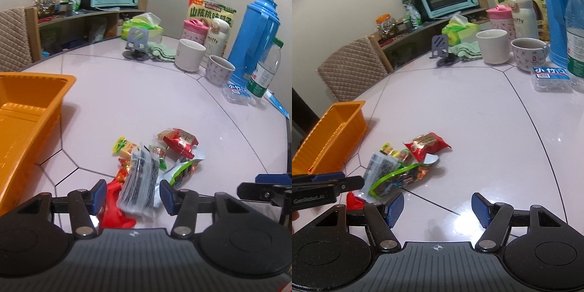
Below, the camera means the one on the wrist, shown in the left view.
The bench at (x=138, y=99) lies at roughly 13.6 inches from the camera.
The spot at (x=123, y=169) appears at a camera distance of 8.6 inches.
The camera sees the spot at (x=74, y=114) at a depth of 11.3 inches.
